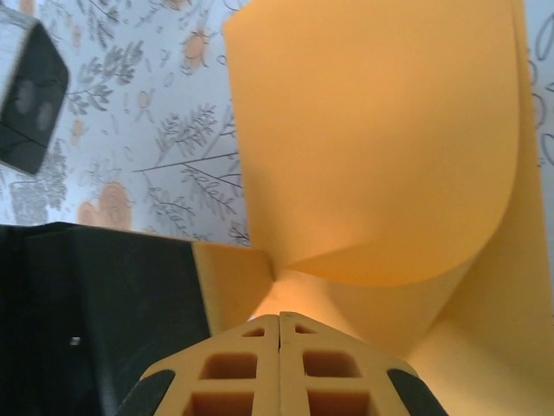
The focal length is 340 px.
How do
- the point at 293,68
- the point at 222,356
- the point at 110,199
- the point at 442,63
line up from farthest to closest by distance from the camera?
the point at 110,199 > the point at 293,68 > the point at 442,63 > the point at 222,356

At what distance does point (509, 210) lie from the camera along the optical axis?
87 mm

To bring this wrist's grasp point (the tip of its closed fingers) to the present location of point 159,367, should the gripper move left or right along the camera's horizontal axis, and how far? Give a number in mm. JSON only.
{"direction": "left", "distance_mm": 23}

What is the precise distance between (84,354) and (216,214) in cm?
7.9

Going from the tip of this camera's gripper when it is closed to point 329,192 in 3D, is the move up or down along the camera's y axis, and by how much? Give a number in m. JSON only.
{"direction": "up", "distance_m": 0.039}

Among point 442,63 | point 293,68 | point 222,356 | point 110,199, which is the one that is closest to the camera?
point 222,356

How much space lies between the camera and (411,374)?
62mm

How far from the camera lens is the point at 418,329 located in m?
0.103

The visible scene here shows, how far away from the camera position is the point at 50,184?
0.935 ft

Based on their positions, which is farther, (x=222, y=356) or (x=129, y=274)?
(x=129, y=274)

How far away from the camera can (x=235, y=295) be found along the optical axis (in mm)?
112

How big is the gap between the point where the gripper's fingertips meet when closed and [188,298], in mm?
29

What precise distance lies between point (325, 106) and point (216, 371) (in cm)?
8.9

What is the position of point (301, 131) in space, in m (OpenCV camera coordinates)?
(0.009, -0.028, 0.125)

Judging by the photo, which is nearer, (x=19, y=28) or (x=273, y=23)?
(x=19, y=28)

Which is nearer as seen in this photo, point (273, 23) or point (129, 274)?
point (129, 274)

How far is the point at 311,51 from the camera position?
12.0 cm

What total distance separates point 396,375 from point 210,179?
11.8 centimetres

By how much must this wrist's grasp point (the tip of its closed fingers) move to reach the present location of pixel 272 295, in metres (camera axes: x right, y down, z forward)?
(-0.003, 0.002, 0.046)

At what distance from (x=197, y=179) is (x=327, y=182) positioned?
0.071 meters

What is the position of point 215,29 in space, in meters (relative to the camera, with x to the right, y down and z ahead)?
(-0.028, -0.079, 0.149)

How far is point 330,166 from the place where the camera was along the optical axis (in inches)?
4.67

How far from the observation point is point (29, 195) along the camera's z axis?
0.320 meters

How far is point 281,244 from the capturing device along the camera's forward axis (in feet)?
0.441

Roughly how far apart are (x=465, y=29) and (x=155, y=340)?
12.0cm

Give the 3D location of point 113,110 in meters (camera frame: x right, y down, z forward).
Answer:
(-0.102, -0.060, 0.210)

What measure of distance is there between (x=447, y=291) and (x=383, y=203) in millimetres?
31
